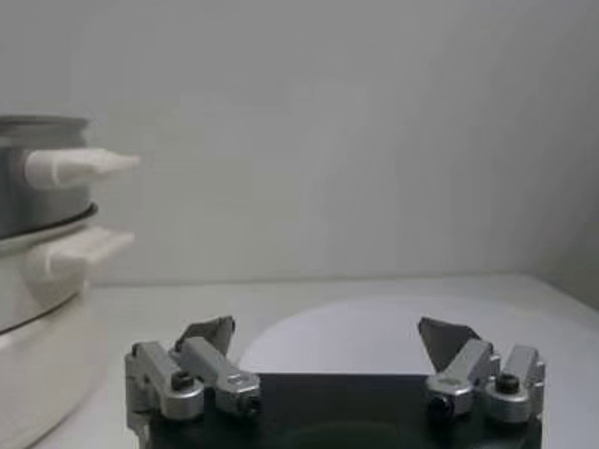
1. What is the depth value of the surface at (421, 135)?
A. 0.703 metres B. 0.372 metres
A.
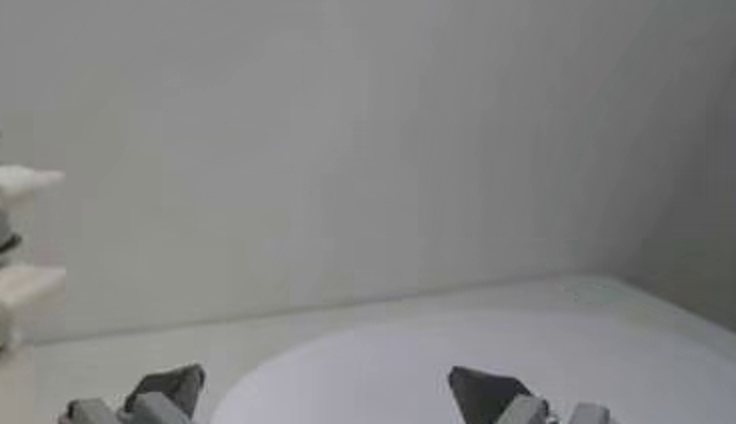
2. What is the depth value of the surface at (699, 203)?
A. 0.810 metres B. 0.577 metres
A.
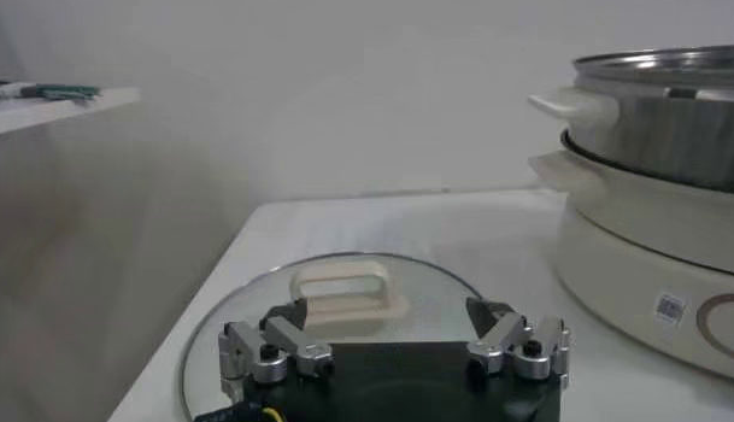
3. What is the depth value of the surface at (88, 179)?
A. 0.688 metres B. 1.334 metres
A.
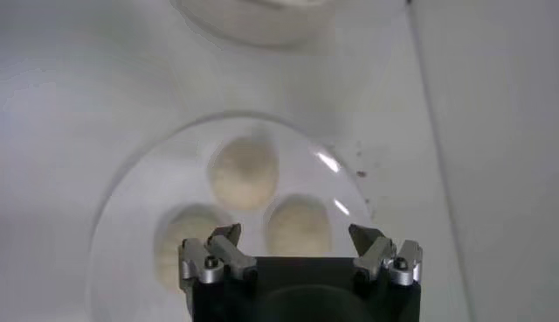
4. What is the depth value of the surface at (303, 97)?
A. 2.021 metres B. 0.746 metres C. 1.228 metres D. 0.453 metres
D.
